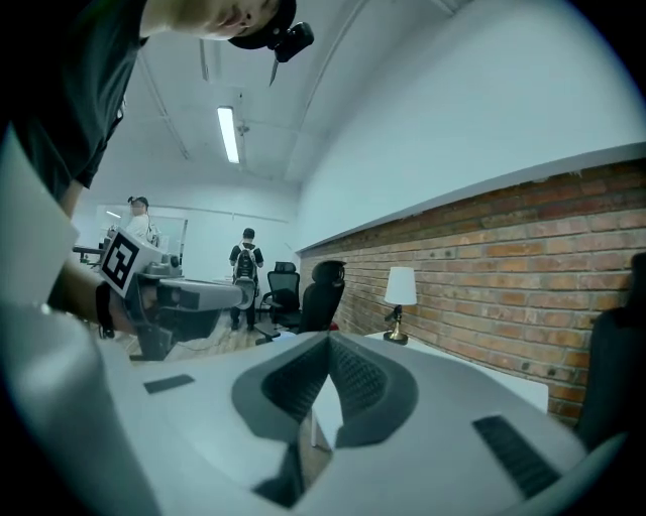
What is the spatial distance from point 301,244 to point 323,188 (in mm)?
1230

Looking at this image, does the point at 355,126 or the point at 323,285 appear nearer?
the point at 323,285

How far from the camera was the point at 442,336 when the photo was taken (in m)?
0.579

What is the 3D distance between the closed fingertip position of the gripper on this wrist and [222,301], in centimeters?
11.5

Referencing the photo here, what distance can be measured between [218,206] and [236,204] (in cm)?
42.7

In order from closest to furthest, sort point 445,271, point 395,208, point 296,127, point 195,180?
point 445,271, point 395,208, point 296,127, point 195,180

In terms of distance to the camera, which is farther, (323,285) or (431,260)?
(323,285)

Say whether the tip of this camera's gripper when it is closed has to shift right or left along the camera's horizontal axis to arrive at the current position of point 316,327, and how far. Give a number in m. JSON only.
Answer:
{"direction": "left", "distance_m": 0.091}

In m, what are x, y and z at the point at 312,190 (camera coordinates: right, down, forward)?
(-0.320, -1.223, 2.643)

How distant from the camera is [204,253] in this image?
2.790 metres

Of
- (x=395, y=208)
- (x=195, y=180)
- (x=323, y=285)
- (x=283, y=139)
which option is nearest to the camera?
(x=395, y=208)

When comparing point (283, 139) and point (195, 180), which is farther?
point (195, 180)

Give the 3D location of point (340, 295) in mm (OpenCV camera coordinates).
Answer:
(91, 323, 1254)

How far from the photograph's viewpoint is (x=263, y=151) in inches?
100.57

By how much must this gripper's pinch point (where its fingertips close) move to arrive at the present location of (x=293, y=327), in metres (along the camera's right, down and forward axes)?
(-0.426, 0.770, 1.570)

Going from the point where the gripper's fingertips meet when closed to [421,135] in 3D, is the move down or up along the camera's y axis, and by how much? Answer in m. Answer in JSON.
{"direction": "up", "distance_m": 0.707}

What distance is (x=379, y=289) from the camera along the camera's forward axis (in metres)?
1.059

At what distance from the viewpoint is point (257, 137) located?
2153 mm

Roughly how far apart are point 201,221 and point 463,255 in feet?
13.826

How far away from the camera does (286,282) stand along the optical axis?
2.260 meters

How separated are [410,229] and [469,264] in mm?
408

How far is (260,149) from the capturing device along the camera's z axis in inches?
97.89

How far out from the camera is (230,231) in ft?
10.101

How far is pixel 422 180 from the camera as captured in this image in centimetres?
62.7

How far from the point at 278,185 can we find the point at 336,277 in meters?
3.512

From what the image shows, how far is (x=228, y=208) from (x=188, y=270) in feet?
5.499

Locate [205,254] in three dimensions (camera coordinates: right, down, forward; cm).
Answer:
(-273.8, -6.7, 280.1)
